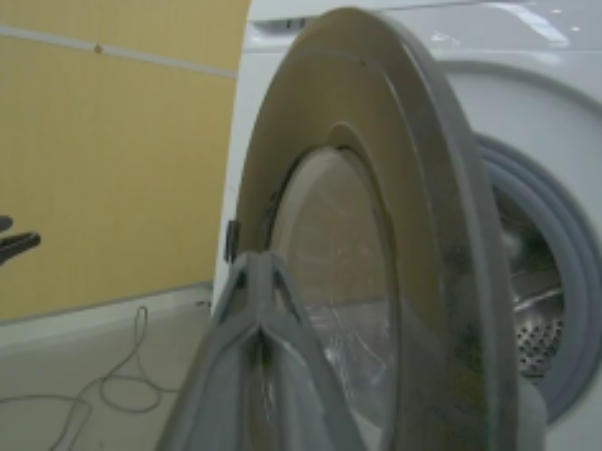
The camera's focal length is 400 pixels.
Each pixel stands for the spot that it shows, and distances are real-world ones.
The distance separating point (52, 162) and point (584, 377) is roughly 105 cm.
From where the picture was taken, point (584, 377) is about 34 cm away.
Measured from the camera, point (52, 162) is 90 cm away.
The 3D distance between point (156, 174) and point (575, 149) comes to 102 cm.
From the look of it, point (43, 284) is 95 cm from the camera.
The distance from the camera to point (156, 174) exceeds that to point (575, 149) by 80 cm.
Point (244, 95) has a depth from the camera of 53 cm.
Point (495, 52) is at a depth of 35 cm.
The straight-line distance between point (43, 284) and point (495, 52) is 107 cm.
